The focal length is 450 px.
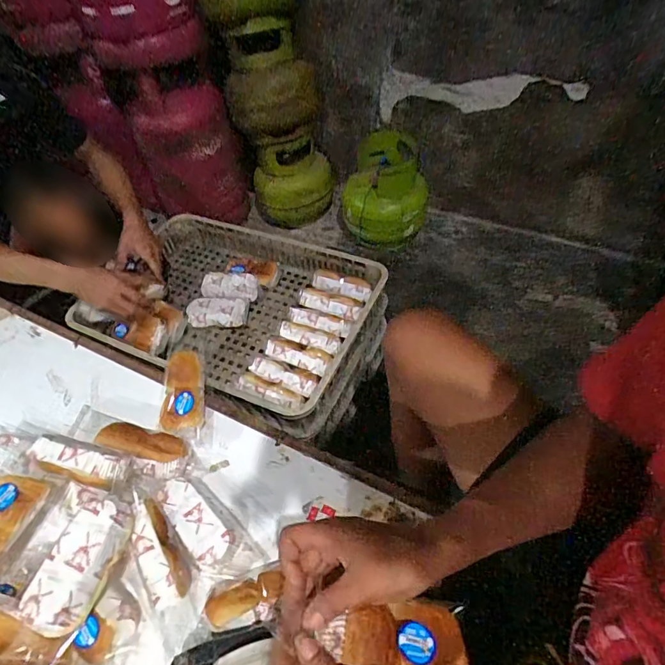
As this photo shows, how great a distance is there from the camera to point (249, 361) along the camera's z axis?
957 millimetres

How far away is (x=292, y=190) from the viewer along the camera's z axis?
146.9 centimetres

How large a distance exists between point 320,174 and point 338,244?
0.733 ft

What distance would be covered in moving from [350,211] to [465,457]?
956 mm

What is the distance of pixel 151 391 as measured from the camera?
807mm

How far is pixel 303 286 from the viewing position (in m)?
1.107

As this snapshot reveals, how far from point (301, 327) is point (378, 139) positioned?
2.222 ft

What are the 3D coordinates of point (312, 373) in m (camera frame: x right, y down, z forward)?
(-0.037, 0.077, 0.848)

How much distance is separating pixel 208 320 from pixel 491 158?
2.871 ft

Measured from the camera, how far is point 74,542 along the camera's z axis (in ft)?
1.749

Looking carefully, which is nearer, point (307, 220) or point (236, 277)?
point (236, 277)

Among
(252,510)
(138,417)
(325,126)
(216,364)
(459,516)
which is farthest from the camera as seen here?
(325,126)

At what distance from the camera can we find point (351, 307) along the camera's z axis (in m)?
0.950

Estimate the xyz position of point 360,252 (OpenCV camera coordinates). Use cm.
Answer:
(9.0, -25.4, 142.6)

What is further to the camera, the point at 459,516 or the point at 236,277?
the point at 236,277

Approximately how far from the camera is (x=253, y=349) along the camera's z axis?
983mm

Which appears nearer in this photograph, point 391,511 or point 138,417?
point 391,511

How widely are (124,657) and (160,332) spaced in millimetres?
592

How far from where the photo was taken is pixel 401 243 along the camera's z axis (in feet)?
4.536

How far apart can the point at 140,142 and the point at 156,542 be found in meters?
1.276

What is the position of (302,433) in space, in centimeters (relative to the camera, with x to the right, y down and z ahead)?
(-5.5, 18.8, 83.9)

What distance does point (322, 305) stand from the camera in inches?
38.13

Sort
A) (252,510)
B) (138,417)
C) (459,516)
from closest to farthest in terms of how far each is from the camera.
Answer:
1. (459,516)
2. (252,510)
3. (138,417)
